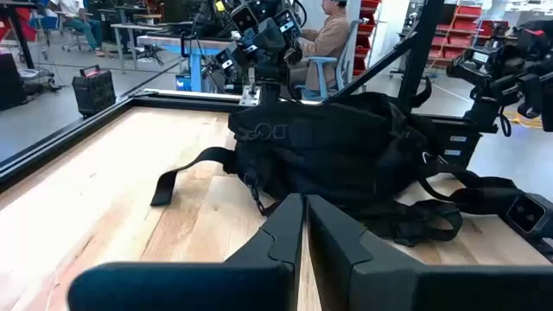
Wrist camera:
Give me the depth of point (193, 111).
Maybe 73.8 centimetres.

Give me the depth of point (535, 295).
Maybe 3.6 centimetres.

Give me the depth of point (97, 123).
Maybe 60.2 centimetres.

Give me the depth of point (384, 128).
Maybe 40.0 centimetres.

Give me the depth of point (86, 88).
Maybe 285.9 centimetres.

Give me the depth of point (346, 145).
Maybe 39.6 centimetres.

